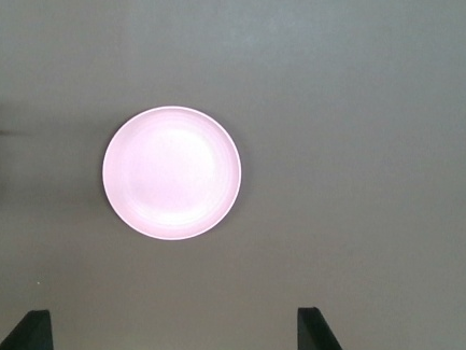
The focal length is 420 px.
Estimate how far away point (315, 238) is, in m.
0.656
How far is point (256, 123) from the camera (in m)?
0.610
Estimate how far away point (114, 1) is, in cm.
56.3
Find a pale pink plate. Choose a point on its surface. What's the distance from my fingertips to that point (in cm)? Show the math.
Where the fingertips would meet: at (175, 317), depth ~ 16.4 cm
Pale pink plate: at (173, 173), depth ~ 61.3 cm
Forward = object depth - fingertip depth = 61.3 - 16.4 = 44.9 cm
Right of the fingertips ~ -3.2 cm
Down from the fingertips ~ -4.7 cm
Total distance = sqrt(forward**2 + right**2 + down**2) = sqrt(44.9**2 + (-3.2)**2 + (-4.7)**2) = 45.3 cm
